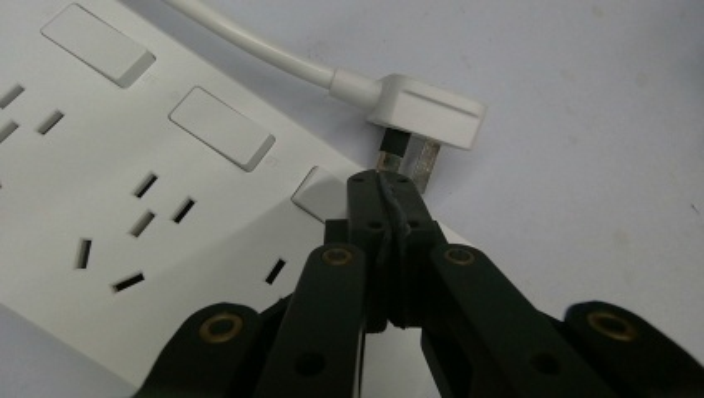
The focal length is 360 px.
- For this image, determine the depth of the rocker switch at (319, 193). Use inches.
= 4.4
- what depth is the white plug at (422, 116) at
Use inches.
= 4.6
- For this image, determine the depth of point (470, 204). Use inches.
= 5.8
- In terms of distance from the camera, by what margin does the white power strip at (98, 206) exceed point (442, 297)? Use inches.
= 1.2
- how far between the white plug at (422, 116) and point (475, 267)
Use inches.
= 2.4
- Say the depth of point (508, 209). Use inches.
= 6.0
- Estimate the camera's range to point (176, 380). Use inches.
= 1.9
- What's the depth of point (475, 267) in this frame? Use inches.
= 2.7
